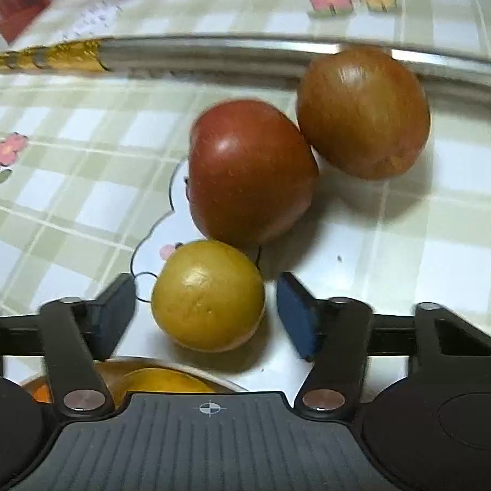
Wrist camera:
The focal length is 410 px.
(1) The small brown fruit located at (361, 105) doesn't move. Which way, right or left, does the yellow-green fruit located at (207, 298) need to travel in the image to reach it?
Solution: right
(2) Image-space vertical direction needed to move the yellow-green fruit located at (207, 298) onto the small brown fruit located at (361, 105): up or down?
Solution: up
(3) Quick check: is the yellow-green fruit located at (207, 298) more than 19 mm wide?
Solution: yes
